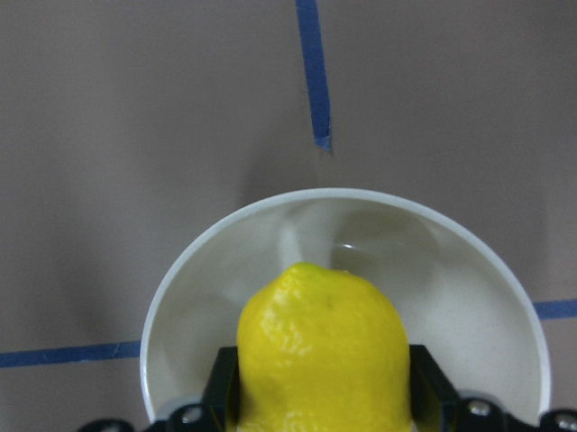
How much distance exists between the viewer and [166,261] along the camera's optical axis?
0.768 ft

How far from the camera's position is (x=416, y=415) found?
140mm

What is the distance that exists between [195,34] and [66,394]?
22.8 cm

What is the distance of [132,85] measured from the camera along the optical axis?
217 mm

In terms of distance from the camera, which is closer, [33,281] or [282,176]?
[282,176]

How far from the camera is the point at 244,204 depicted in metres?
0.222

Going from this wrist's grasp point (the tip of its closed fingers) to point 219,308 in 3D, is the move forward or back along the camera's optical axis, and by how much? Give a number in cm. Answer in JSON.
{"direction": "forward", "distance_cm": 4.5}

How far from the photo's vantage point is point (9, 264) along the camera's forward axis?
24.8cm

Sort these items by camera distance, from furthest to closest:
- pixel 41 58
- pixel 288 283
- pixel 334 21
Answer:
pixel 41 58 > pixel 334 21 > pixel 288 283

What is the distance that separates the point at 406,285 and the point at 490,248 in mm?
46

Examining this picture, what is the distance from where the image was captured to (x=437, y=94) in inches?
7.85

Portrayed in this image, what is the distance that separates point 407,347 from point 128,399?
0.190 metres

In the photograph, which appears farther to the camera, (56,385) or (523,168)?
(56,385)

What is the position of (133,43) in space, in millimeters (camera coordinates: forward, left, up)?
(213, 80, 88)

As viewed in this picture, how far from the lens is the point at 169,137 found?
220mm

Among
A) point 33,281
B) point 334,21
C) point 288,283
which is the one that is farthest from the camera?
point 33,281

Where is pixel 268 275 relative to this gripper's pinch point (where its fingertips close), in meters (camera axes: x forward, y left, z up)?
(0.058, 0.023, 0.027)

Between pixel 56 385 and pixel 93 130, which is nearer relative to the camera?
pixel 93 130

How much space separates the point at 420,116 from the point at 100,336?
217 millimetres

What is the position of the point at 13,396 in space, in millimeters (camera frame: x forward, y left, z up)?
(266, 177, -116)

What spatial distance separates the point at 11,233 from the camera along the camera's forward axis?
24.3cm

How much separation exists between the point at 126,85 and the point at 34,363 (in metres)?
0.180

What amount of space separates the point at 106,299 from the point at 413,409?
18.1cm

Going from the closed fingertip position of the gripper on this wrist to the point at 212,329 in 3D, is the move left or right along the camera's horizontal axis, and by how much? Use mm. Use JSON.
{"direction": "left", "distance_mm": 49}

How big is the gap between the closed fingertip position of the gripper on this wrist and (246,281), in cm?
6.8

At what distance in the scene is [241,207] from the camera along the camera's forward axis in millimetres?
223

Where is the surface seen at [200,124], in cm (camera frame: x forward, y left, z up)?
(21.7, 4.6, 4.7)
